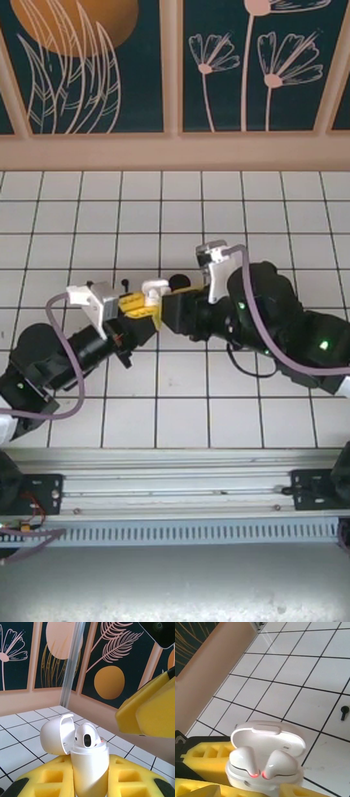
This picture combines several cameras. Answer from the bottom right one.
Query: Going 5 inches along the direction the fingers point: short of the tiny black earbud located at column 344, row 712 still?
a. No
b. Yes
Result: b.
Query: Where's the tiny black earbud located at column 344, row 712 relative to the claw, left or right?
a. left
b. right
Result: b.
